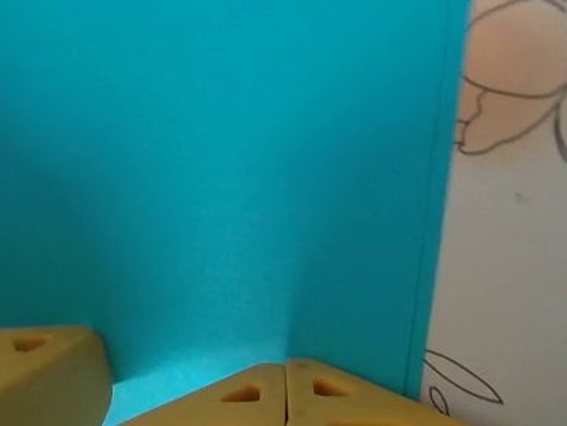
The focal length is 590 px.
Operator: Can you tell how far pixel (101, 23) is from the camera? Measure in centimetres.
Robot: Roughly 8.6 centimetres from the viewpoint.
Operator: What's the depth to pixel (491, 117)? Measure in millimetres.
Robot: It's roughly 61 millimetres from the lens.
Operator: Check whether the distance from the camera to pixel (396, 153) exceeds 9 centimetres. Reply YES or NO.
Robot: NO
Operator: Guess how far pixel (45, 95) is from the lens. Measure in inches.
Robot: Roughly 3.7 inches.
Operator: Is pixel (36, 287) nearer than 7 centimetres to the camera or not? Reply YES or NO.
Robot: NO
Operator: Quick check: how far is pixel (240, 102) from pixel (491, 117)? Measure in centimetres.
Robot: approx 3.4 centimetres
